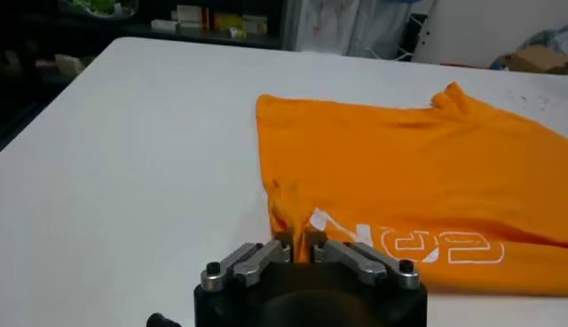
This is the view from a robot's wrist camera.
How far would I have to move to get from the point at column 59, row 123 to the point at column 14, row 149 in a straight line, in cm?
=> Approximately 5.9 centimeters
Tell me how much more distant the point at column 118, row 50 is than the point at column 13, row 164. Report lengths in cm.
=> Approximately 24.4 centimeters
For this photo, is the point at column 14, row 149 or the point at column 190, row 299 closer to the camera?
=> The point at column 190, row 299
